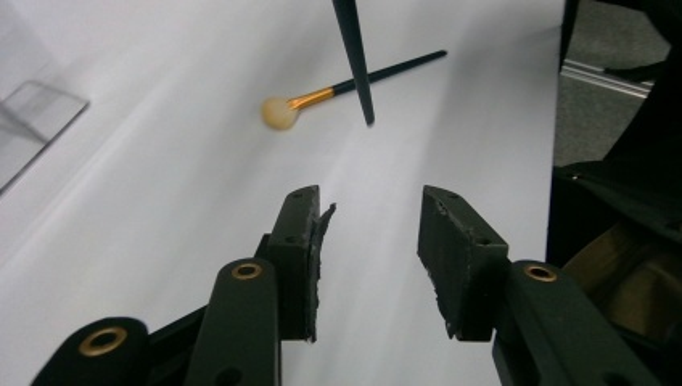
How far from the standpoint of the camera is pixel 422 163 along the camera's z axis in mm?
240

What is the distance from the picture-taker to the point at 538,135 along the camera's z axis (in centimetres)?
25.6

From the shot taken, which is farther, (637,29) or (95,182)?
(637,29)

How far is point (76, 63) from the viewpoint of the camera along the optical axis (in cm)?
27.3

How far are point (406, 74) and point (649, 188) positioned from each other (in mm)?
261

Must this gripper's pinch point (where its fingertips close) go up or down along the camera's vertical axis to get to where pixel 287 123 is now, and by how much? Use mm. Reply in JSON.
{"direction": "up", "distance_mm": 57}

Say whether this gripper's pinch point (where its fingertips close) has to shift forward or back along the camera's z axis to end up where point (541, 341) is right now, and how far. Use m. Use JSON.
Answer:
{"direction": "back", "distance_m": 0.057}

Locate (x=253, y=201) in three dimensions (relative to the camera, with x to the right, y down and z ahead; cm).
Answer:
(-5.6, 0.6, 22.1)

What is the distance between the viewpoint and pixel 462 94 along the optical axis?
0.894 feet

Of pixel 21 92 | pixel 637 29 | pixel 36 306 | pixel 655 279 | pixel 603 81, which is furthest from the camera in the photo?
pixel 637 29

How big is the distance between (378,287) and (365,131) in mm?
111

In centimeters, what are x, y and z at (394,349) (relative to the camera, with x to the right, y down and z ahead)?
(2.8, 8.3, 18.4)

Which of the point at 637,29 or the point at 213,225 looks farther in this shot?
the point at 637,29

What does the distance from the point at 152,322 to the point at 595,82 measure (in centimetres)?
150.5

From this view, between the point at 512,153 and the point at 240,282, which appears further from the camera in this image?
the point at 512,153

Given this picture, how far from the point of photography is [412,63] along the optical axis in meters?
0.28

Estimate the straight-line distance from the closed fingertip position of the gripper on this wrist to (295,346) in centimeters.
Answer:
10.6

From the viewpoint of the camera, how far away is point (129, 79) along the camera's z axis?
0.27 m

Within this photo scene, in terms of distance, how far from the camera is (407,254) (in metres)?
0.21

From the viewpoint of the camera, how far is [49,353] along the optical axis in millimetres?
177

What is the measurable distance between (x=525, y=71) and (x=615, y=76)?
129.0 centimetres

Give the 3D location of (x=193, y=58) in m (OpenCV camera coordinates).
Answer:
(-0.119, -0.108, 0.280)

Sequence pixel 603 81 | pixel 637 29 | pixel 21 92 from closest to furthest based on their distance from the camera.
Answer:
pixel 21 92 → pixel 603 81 → pixel 637 29

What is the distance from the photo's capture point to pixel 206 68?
27.5cm

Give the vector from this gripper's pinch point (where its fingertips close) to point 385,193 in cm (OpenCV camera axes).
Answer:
(1.9, -0.7, 11.4)

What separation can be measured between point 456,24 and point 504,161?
0.481ft

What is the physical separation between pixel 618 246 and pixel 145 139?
0.39m
